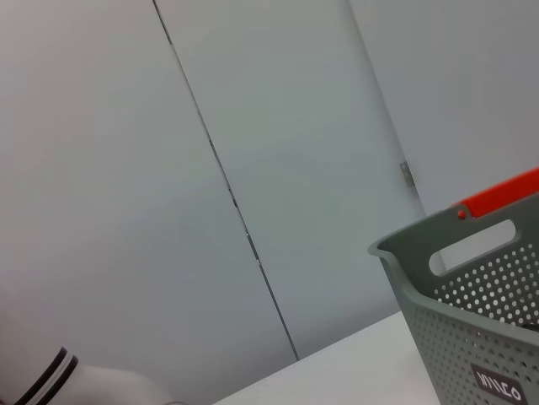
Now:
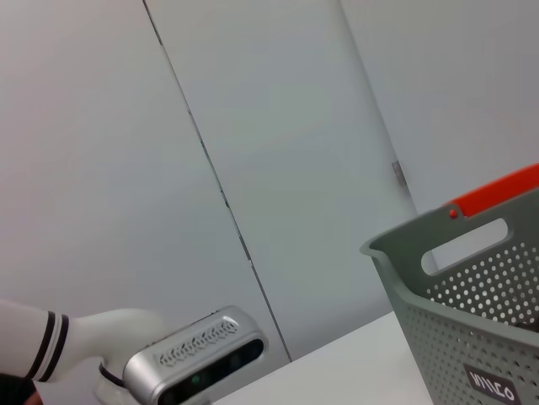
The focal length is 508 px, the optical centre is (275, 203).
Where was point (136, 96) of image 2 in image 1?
[145, 96]
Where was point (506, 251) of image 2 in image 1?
[514, 252]
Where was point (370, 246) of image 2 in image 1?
[378, 247]
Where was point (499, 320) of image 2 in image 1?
[507, 320]
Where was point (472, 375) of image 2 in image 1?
[479, 374]
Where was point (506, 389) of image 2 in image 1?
[513, 389]
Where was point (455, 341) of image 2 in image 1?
[462, 341]
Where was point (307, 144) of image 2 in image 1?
[315, 144]
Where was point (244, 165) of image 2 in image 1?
[252, 165]
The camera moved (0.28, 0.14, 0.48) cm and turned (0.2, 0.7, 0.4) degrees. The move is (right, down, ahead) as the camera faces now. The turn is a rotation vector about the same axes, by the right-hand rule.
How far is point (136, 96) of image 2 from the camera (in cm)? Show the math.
Same point in image 1: (145, 96)
Lens distortion: small
With the camera's turn undone = (145, 96) rotated by (-0.2, -0.7, -0.4) degrees = (138, 98)
Shift in x = 138 − 136 = 2 px, too small to triangulate
Depth ≈ 83.2 cm
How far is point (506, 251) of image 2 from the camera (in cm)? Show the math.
Same point in image 1: (514, 252)
Lens distortion: small
With the camera's turn undone = (514, 252) rotated by (-0.2, -0.7, -0.4) degrees = (507, 252)
Shift in x = 507 − 506 = 1 px, too small to triangulate
Depth ≈ 56.0 cm
